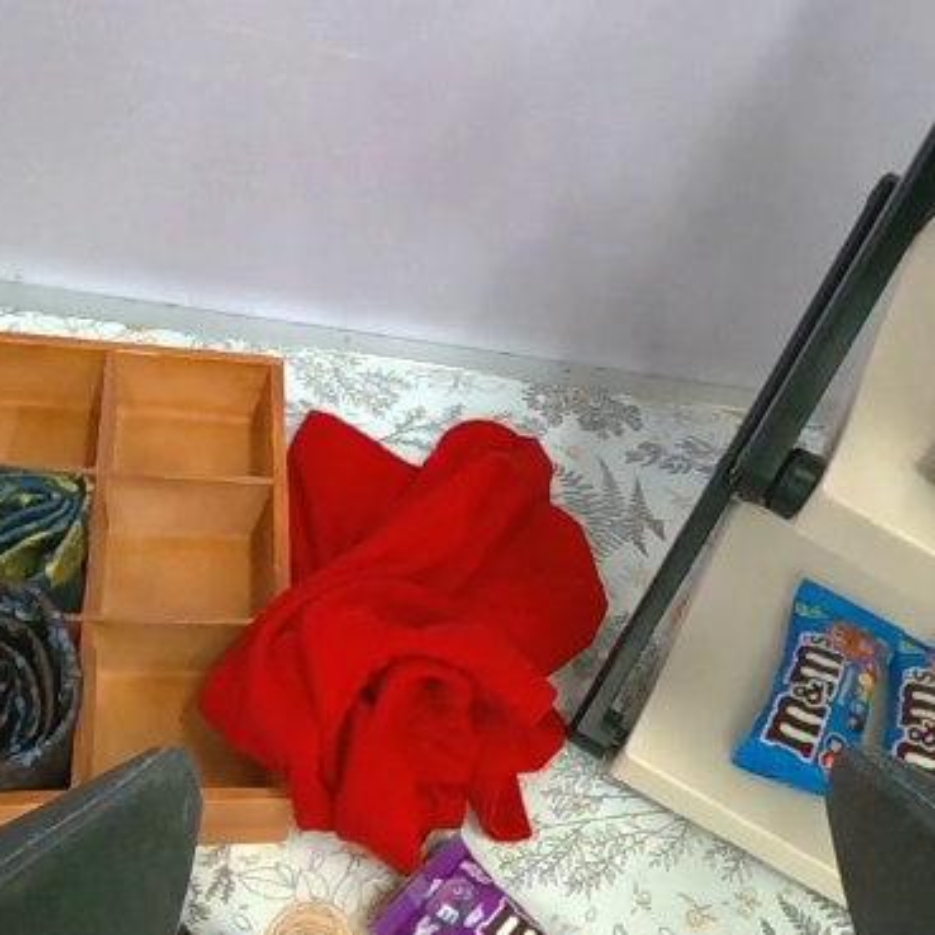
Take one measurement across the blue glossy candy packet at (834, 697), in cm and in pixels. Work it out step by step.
Real size ≈ 5.2 cm
Edges: (778, 675), (870, 711)
Apparent size = √((870 - 778)² + (711 - 675)²) = 99 px
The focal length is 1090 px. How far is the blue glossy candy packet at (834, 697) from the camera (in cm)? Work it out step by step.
Depth = focal length × real size / apparent size = 1090 × 5.2 / 99 = 57.3 cm
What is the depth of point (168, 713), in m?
0.510
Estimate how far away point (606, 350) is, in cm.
72.8
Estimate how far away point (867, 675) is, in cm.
58.5
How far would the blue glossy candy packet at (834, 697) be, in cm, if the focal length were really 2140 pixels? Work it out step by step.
Depth = focal length × real size / apparent size = 2140 × 5.2 / 99 = 112.4 cm
